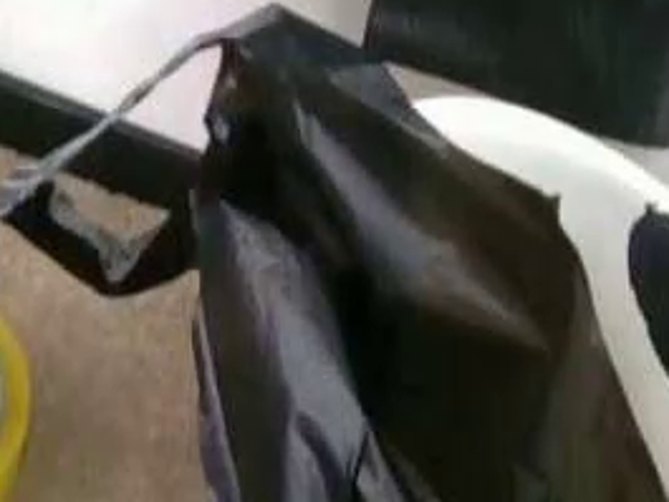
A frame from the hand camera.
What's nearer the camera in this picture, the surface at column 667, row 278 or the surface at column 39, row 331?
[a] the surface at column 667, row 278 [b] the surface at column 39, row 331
a
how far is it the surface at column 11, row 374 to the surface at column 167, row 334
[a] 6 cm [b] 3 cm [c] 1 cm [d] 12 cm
d
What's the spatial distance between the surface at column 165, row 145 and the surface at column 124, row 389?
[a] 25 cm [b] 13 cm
b
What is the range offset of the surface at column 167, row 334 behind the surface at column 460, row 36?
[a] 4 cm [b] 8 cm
b
